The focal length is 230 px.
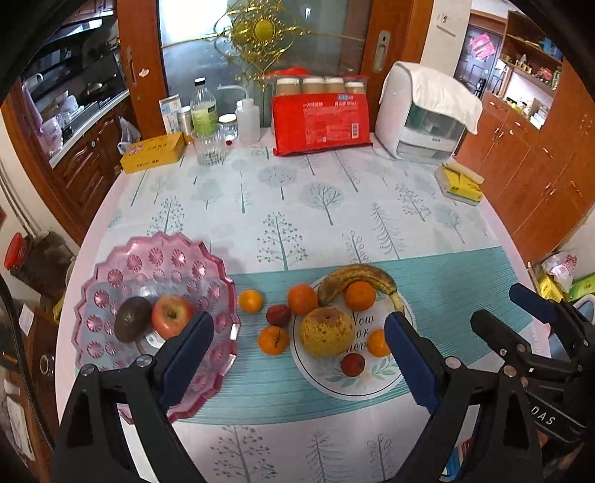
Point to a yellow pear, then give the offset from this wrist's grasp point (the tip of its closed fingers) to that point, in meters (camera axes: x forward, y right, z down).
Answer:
(326, 332), offset (0.129, 0.037, 0.061)

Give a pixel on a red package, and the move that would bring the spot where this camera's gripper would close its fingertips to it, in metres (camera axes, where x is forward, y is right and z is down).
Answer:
[319, 119], offset (0.366, 0.058, -0.365)

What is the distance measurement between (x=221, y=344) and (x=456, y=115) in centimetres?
73.3

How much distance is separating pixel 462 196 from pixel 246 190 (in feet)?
1.898

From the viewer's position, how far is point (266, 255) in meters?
0.383

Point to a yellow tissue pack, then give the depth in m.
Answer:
(461,183), 0.486 m

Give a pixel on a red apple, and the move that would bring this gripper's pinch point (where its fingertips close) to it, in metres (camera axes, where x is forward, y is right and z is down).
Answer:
(170, 315), offset (0.121, -0.159, 0.046)

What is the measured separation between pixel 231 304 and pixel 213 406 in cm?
15.1

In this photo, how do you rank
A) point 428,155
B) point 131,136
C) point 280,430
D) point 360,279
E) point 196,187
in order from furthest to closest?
point 131,136
point 428,155
point 196,187
point 360,279
point 280,430

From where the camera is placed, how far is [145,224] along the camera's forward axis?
403 millimetres

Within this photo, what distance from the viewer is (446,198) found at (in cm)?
52.0

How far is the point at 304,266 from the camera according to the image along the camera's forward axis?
1.235 feet

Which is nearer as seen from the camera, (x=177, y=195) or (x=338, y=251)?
(x=338, y=251)

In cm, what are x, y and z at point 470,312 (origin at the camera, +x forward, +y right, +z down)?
(33.8, 34.0, 11.7)

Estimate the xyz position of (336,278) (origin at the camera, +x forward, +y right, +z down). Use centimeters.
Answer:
(33.6, 6.0, 4.0)

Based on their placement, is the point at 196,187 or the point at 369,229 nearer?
the point at 369,229

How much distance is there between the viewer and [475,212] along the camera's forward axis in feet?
1.660

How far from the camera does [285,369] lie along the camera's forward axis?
282 millimetres

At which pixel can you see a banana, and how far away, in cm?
(356, 277), 34.0 cm

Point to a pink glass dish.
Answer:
[123, 275]

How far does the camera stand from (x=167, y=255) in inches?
12.41

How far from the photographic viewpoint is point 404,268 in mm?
386

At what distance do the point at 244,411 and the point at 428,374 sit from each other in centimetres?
27.1
